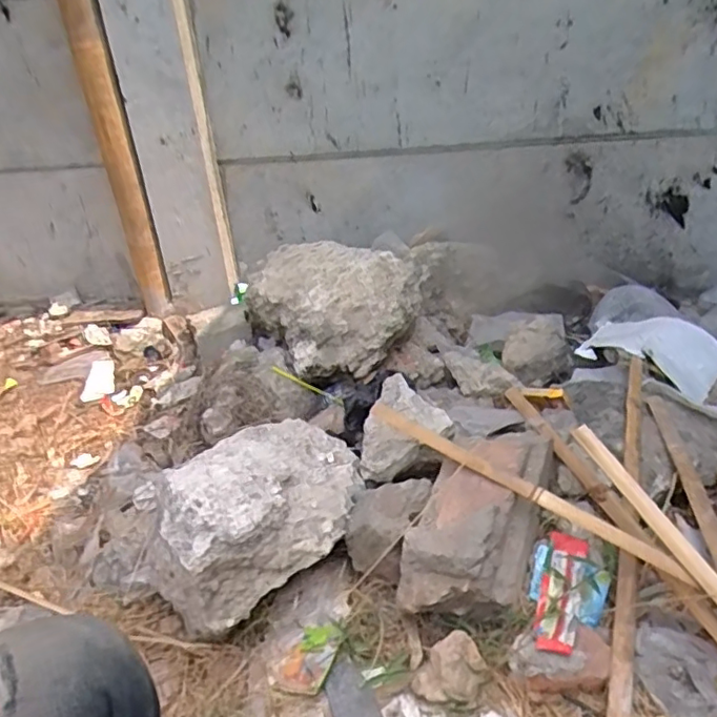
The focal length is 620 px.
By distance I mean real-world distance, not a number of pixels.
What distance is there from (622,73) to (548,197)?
291 mm

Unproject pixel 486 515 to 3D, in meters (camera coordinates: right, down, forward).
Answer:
(0.173, 0.213, 0.834)

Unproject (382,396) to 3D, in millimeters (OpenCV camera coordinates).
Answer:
(43, 70, 1120)

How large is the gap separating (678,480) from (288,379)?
0.715 m

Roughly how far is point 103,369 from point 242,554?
815mm

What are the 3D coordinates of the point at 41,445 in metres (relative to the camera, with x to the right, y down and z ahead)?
(-0.652, 0.179, 1.267)

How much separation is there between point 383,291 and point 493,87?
0.536 metres

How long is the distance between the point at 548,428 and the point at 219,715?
2.193ft

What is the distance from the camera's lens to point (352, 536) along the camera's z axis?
0.902 meters

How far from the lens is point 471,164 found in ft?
4.722

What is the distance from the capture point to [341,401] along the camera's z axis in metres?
1.222

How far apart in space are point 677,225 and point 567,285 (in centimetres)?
28.1

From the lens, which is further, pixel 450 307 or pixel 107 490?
pixel 450 307

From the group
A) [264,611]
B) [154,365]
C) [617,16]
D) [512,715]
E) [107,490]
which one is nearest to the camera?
[512,715]

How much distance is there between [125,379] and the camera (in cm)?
145.5

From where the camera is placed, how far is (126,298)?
167.2 centimetres

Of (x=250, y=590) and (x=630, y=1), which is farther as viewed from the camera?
(x=630, y=1)

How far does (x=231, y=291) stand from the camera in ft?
5.435

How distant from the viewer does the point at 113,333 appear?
160.7 cm

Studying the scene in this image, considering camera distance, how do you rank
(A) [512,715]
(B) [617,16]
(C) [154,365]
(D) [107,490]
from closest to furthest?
(A) [512,715]
(D) [107,490]
(B) [617,16]
(C) [154,365]

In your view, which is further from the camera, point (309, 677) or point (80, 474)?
point (80, 474)

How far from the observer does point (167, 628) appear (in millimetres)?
928

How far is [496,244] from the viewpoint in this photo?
59.80 inches
